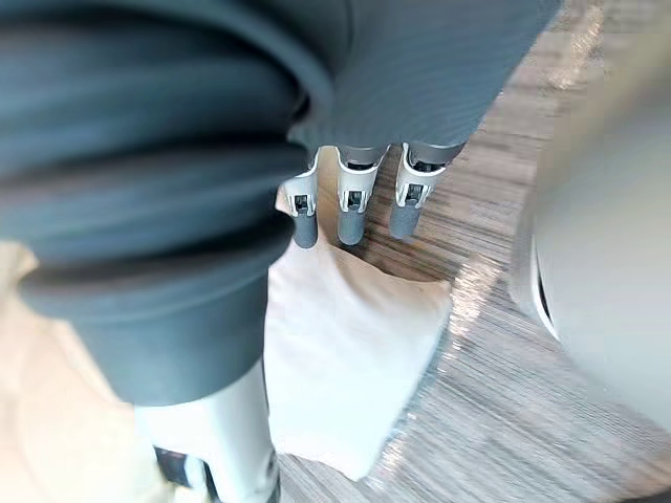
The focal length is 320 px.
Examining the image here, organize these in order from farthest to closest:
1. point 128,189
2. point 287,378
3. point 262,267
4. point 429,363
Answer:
point 429,363 → point 287,378 → point 262,267 → point 128,189

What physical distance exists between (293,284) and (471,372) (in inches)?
14.02

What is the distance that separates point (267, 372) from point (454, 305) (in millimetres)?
351

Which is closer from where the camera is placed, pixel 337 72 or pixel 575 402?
pixel 337 72

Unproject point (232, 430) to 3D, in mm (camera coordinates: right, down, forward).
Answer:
(-21, 37, 71)

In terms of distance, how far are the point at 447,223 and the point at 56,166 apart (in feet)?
2.02

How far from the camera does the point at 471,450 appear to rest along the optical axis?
52.2 centimetres

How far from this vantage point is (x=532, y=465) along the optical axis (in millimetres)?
480

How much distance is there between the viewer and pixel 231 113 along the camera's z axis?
0.05 meters

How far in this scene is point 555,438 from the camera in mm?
474

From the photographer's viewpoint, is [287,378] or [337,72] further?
[287,378]

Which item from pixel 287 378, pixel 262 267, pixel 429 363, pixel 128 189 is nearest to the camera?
pixel 128 189

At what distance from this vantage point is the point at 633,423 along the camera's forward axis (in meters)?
0.43

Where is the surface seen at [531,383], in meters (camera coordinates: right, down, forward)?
(0.321, 0.187, 0.499)

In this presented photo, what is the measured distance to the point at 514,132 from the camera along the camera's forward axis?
0.57 meters

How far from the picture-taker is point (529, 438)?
48.8cm

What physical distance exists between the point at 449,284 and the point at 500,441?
10.33 inches

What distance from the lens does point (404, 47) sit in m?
0.06

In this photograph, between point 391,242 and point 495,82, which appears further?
point 391,242

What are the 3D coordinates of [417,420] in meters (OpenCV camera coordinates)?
(0.162, 0.280, 0.568)

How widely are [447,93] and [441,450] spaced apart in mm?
613

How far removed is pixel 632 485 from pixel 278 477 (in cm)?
59.8

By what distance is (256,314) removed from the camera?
2.81 inches
